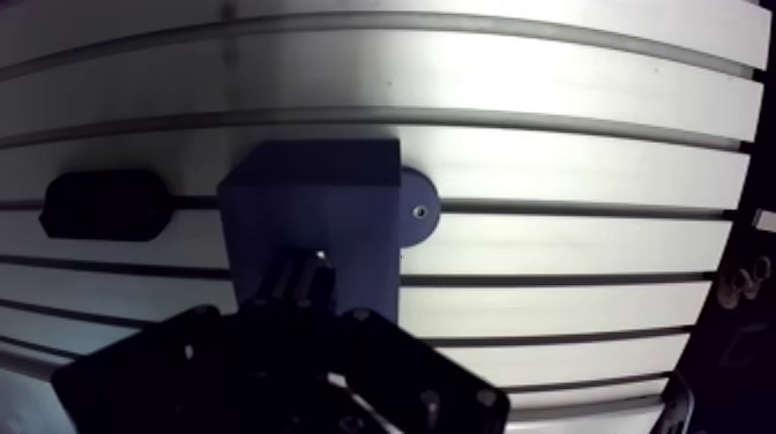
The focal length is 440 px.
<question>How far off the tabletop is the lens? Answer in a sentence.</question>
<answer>The camera is at 8.9 inches.</answer>
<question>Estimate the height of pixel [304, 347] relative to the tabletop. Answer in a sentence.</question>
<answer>Its height is 5.6 inches.</answer>
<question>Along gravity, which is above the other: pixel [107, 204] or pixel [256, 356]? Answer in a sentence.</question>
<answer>Pixel [256, 356] is higher.</answer>
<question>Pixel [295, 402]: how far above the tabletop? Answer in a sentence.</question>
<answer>It's 6.5 inches up.</answer>
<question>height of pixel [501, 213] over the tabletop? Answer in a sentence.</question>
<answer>Its height is 0.0 inches.</answer>
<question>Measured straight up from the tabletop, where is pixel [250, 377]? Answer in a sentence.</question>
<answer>It's 6.2 inches up.</answer>
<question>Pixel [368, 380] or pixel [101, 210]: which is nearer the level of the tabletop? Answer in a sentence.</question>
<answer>Pixel [101, 210] is lower.</answer>
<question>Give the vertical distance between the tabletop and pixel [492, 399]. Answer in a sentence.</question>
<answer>Its height is 6.2 inches.</answer>
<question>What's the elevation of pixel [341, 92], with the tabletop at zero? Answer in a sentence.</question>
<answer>Its height is 0.0 inches.</answer>
